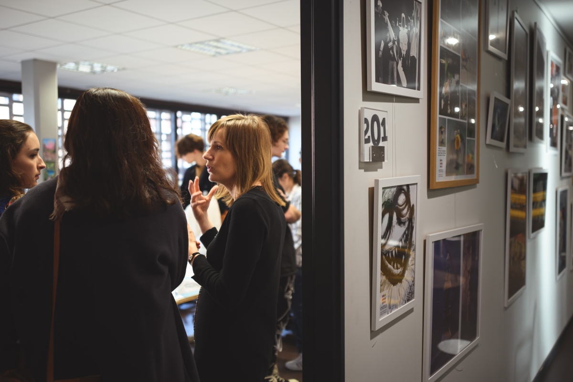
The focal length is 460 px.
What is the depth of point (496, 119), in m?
2.383
